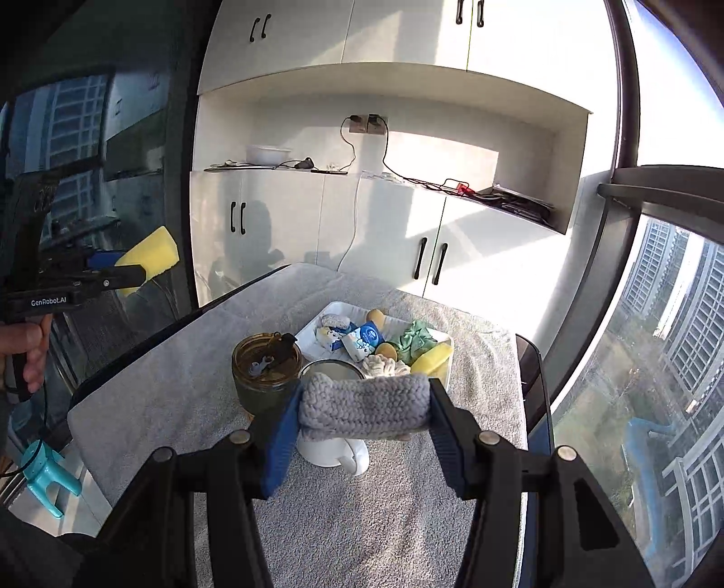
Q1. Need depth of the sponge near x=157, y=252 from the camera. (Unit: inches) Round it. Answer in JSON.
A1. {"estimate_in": 7}

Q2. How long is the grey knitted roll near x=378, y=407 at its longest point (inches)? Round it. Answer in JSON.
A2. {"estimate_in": 2}

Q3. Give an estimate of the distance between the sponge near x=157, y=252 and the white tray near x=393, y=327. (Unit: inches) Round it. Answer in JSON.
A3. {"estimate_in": 19}

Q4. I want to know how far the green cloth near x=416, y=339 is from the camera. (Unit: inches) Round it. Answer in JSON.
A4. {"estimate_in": 19}

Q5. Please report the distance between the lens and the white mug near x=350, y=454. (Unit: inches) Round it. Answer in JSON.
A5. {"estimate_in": 11}

